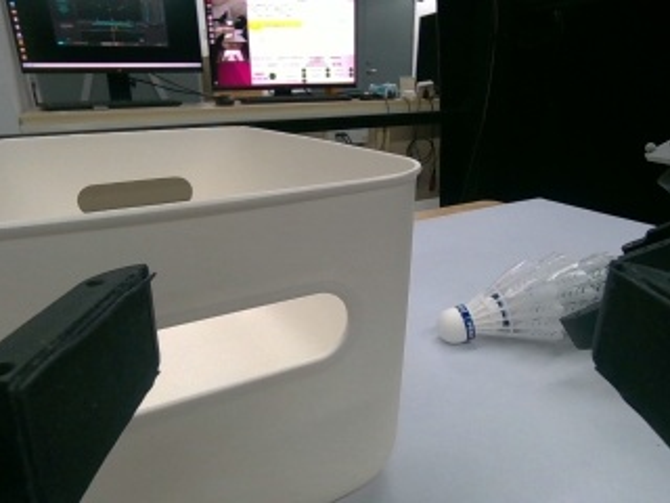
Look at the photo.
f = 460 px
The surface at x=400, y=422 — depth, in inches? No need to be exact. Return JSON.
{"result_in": 10}

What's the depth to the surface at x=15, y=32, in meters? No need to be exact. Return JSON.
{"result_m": 1.33}

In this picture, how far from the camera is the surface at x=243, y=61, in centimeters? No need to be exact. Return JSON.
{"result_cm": 174}

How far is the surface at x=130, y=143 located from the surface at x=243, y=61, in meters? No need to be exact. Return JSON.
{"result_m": 1.56}

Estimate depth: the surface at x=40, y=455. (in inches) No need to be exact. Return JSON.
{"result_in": 2}

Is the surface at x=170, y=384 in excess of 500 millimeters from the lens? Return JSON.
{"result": false}

